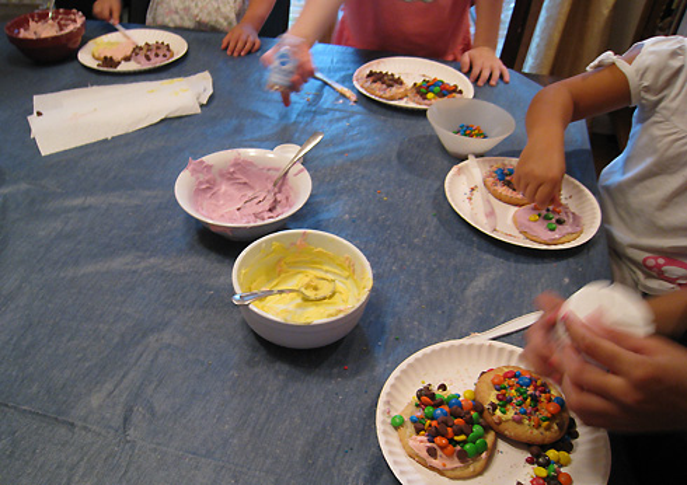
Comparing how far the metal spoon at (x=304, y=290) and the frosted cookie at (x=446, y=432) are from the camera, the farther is the metal spoon.
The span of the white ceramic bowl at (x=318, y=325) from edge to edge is 139 mm.
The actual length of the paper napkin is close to 304 mm.
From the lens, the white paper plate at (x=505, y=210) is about 882 mm away.
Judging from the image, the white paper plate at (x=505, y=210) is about 222 mm long.
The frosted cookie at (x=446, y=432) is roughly 83 mm across.
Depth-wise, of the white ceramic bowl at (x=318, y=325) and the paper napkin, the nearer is the white ceramic bowl.
